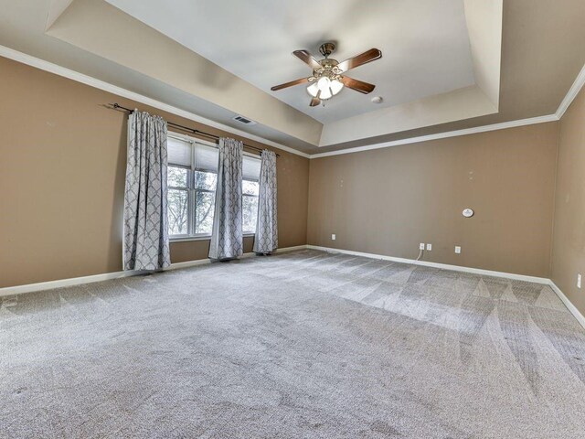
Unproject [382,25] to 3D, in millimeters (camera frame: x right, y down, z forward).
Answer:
(976, -2105, 2770)

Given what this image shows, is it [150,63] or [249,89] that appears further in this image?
[249,89]

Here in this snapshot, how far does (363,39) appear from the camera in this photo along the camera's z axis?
2.99 m

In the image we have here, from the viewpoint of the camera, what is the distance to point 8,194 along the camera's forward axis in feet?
9.11

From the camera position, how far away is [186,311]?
8.27ft

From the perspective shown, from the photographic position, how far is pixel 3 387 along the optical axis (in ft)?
4.57

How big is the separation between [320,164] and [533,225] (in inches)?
173

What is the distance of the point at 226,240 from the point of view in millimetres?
4758

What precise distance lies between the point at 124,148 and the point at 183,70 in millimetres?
1356

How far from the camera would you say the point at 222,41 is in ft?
10.2

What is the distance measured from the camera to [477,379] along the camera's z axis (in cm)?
160

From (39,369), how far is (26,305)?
57.8 inches

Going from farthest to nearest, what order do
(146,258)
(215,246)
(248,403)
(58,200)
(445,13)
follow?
(215,246) > (146,258) > (58,200) > (445,13) > (248,403)

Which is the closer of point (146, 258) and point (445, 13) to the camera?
point (445, 13)

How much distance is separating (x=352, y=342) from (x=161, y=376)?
4.41ft

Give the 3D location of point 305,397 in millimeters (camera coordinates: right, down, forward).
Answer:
(73, 974, 1400)

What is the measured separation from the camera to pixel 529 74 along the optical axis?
2.80 meters

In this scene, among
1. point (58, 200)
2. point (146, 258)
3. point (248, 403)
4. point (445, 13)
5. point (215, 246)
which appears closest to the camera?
point (248, 403)

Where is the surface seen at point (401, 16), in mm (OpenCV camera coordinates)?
(1134, -2103, 2654)

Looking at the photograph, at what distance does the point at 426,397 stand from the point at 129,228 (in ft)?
12.4

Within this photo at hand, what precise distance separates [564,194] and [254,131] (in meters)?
4.89

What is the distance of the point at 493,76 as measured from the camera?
304 cm
